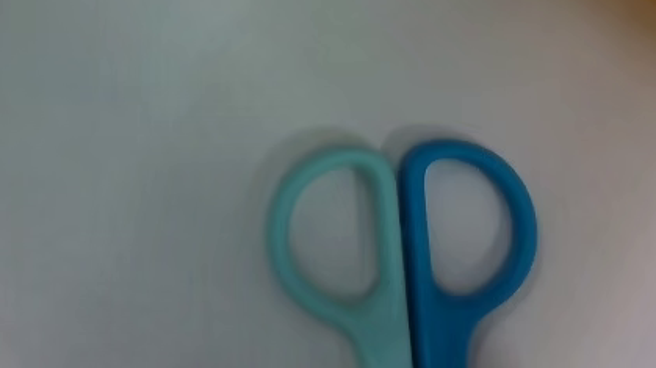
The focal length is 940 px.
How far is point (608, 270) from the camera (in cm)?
18.8
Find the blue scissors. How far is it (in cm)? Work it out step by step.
Position in the image: (410, 357)
Edges: (279, 280), (523, 280)
Size in pixels = 523 - 279 = 244 px
True size: about 4.7 cm
Distance = focal length * true size / size in pixels = 940 * 4.7 / 244 = 18.1 cm
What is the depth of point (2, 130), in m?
0.19
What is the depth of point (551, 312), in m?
0.19
